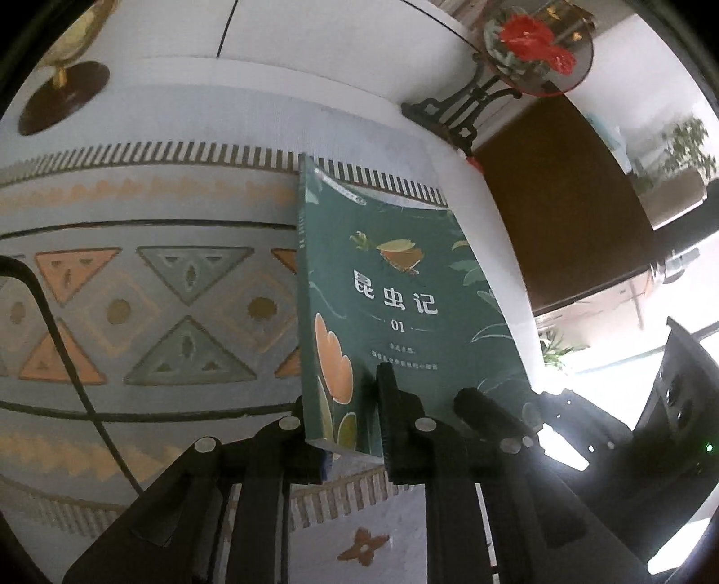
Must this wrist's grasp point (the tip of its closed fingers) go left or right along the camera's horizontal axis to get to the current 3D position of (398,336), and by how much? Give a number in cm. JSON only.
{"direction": "right", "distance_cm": 2.5}

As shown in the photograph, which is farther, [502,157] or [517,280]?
[502,157]

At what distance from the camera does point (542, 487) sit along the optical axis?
0.048m

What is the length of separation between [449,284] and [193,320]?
18.2 centimetres

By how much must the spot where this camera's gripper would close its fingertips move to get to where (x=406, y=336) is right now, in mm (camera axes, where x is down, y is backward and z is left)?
(-12, -36, -31)

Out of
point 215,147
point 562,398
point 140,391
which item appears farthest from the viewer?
point 215,147

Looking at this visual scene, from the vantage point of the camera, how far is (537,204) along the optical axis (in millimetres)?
367

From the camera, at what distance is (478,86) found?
0.305m

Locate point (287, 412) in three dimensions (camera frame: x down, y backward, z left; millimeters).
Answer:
(71, -160, 43)

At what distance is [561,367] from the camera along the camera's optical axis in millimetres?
1277

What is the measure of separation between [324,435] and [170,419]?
114mm

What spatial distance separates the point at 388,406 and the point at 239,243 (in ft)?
0.486

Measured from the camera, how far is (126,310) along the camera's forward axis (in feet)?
0.415

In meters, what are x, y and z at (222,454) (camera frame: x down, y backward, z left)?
(0.047, -0.067, 0.041)

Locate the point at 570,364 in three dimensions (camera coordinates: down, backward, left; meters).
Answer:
(0.393, -1.266, -1.292)

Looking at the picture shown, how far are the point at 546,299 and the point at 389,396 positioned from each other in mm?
395

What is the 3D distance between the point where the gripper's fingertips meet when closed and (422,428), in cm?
5.7

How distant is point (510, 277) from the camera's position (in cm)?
35.1

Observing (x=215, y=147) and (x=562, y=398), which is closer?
(x=562, y=398)

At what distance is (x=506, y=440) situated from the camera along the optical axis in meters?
0.067

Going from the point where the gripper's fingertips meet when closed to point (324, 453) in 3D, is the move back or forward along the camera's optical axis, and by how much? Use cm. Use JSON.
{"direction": "back", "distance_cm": 5.5}

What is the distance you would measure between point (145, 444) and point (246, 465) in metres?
0.108

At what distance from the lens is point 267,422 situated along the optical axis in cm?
15.2

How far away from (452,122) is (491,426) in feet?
1.513

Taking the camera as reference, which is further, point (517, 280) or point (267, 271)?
point (517, 280)

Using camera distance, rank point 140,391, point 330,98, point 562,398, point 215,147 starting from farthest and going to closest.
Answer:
point 330,98 → point 215,147 → point 562,398 → point 140,391

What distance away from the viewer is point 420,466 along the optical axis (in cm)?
6.8
